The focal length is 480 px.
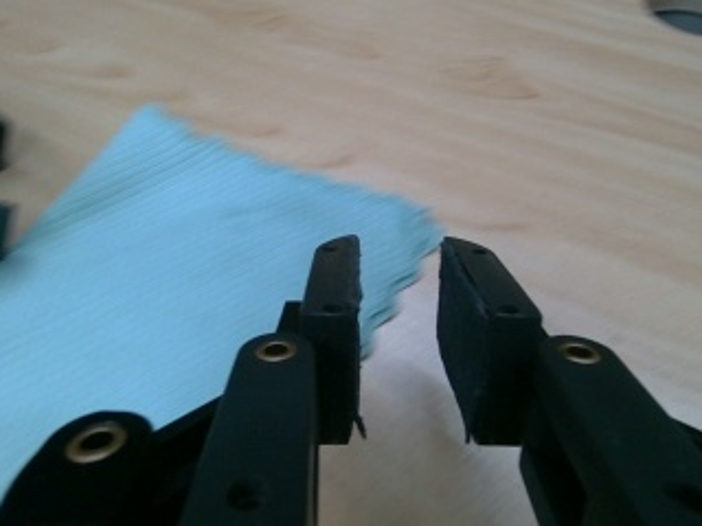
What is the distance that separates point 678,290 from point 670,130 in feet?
0.219

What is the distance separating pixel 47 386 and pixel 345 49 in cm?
17.0

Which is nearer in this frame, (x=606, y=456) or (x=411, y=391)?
(x=606, y=456)

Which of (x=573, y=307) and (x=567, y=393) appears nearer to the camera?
(x=567, y=393)

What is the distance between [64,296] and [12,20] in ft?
0.601

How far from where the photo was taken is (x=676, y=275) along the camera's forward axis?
0.450 ft

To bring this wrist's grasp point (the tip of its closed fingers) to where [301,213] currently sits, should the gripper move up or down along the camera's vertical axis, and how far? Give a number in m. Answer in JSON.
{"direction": "up", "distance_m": 0.025}

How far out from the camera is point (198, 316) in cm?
14.5

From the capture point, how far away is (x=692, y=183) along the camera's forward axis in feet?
0.505

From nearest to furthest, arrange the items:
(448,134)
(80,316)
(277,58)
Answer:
(80,316)
(448,134)
(277,58)

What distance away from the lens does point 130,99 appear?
203mm

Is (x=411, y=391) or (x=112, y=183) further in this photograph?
(x=112, y=183)

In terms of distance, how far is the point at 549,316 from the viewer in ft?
0.439

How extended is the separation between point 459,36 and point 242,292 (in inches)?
5.77

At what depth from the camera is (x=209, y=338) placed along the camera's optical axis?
140mm

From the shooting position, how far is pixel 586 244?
0.145 m

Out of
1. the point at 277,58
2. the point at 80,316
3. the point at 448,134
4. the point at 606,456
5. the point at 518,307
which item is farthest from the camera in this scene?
the point at 277,58

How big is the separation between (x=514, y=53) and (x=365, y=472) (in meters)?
0.172

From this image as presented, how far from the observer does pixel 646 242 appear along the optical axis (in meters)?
0.144

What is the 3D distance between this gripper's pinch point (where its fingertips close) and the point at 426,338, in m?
0.027

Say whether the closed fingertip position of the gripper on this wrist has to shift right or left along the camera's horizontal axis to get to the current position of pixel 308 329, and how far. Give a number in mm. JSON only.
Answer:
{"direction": "left", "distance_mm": 18}

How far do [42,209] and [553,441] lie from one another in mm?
183

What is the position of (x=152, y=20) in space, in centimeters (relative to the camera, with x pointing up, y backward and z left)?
(11.9, -23.4, 9.7)

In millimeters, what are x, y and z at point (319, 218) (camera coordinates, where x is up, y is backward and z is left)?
(15, -160, 11)

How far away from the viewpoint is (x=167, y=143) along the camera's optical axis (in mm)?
186

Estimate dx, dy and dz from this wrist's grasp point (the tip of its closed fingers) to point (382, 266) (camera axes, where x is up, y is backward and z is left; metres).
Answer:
(0.008, -0.036, 0.001)

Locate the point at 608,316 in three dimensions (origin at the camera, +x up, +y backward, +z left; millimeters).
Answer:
(-15, -132, -73)
